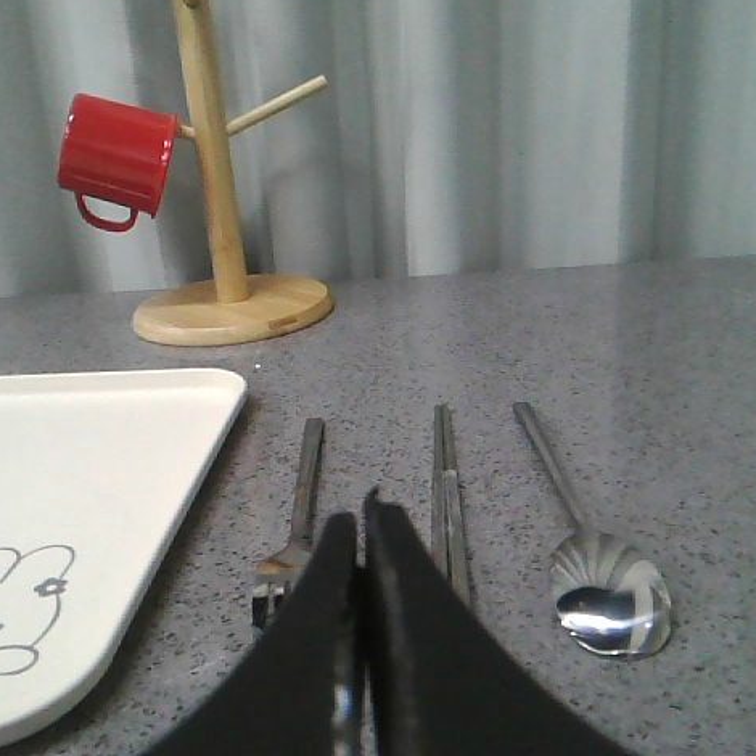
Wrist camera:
<question>Mirror this picture across its vertical midline: is the spoon near (612, 595) now left or right of centre?</question>
<answer>left</answer>
<question>Swiping on a touchscreen showing this image from the spoon near (612, 595) straight over to the fork handle near (301, 523), would the swipe go right or left?</question>
<answer>left</answer>
